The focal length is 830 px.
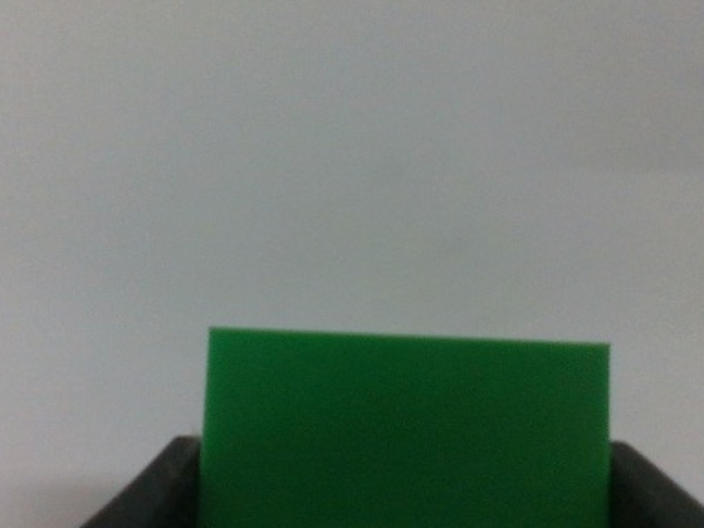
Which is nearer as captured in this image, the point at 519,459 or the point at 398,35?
the point at 519,459

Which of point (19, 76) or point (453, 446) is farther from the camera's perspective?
point (19, 76)

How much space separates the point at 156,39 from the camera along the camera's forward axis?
0.35 metres

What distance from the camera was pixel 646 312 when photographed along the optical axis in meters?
0.32

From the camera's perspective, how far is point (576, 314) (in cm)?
31.5

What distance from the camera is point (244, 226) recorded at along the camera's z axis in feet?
1.07

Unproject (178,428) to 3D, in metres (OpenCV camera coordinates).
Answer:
(-0.064, 0.060, 0.302)

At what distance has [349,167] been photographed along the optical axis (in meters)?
0.33

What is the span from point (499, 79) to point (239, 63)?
0.11 metres

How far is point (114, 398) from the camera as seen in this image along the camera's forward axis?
30.4cm

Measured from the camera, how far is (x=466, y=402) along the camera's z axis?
0.330ft

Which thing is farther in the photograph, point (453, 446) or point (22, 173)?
point (22, 173)

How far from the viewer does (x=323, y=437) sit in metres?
0.10

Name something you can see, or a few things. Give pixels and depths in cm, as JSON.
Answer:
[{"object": "green cube", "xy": [407, 462], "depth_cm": 9.9}]

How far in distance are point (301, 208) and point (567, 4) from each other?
143 millimetres

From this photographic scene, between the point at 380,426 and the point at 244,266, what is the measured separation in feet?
0.74

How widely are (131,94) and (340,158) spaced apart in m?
0.09

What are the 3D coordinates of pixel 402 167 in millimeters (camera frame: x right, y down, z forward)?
(20, -39, 333)
